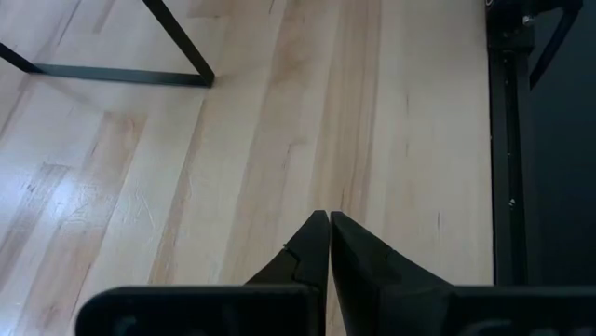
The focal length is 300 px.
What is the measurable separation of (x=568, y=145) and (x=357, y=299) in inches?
6.44

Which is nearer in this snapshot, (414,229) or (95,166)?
(414,229)

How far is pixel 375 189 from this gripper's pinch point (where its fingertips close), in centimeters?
7.2

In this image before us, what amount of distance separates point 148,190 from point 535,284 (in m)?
0.228

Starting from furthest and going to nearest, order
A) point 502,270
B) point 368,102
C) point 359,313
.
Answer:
point 368,102, point 502,270, point 359,313

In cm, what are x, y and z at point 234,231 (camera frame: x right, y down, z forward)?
(-4.0, 3.6, 18.2)

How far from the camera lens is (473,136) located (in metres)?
0.171

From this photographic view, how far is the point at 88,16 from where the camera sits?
0.937 feet

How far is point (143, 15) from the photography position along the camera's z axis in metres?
0.269

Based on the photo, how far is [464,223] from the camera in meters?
0.157

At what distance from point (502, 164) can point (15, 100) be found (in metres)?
0.385

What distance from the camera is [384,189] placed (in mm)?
172

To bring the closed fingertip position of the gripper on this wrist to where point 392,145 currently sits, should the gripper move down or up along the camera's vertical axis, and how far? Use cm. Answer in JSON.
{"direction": "up", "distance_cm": 3.5}

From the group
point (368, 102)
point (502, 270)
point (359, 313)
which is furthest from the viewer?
point (368, 102)

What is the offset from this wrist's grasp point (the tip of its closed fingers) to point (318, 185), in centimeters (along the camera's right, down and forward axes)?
(0.1, -1.1, 7.1)

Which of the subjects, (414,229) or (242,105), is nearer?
(414,229)

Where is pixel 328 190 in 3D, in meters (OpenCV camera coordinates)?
(0.016, 0.012, 0.178)

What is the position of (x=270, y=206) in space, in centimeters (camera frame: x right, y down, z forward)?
(-1.8, 2.1, 18.3)

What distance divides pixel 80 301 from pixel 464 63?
28.4 cm

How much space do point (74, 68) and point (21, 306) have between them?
0.631 feet

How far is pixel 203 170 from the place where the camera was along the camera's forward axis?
0.201 metres

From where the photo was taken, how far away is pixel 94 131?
0.769 feet

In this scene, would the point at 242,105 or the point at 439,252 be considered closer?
the point at 439,252

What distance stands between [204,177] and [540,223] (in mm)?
192

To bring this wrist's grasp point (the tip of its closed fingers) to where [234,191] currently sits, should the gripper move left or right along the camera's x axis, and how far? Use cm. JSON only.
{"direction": "left", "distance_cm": 5.2}

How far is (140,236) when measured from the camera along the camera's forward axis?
0.195 meters

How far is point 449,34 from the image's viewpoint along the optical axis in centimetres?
19.7
